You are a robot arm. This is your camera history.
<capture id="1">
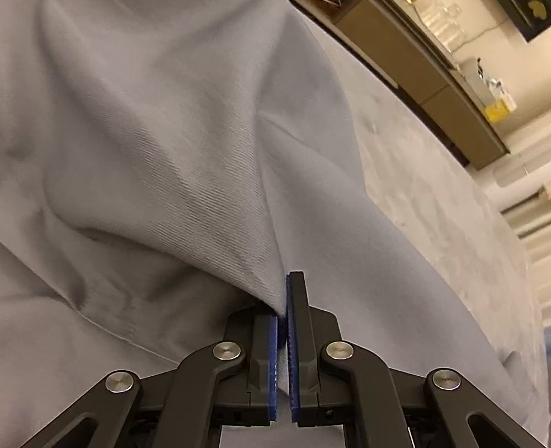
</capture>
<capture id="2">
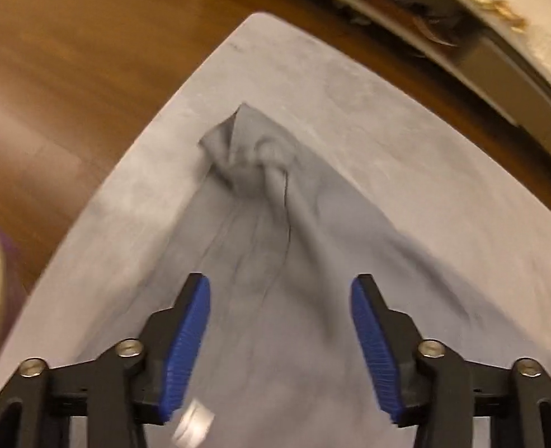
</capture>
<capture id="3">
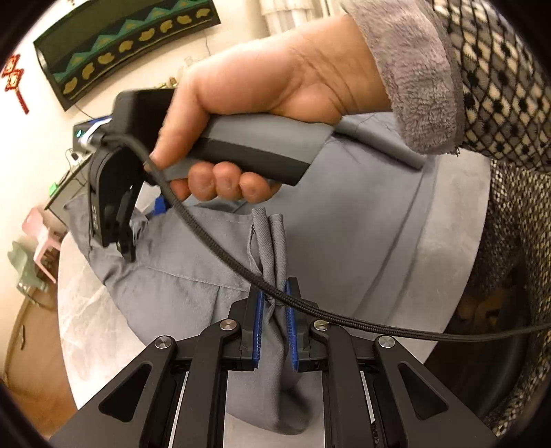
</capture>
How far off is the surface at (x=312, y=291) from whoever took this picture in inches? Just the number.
8.8
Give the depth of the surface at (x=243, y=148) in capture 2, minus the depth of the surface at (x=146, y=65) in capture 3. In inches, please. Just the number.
-34.4
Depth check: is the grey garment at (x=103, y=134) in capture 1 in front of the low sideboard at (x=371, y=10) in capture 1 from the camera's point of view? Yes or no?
yes
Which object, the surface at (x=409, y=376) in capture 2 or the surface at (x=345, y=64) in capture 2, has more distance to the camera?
surface at (x=345, y=64) in capture 2
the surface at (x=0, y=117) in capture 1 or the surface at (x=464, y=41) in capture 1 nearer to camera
surface at (x=0, y=117) in capture 1
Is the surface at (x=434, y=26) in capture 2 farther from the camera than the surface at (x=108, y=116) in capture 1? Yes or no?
yes
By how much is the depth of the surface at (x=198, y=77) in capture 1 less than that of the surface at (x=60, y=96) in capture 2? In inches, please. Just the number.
26.8
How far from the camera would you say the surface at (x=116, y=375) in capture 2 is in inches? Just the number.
2.6
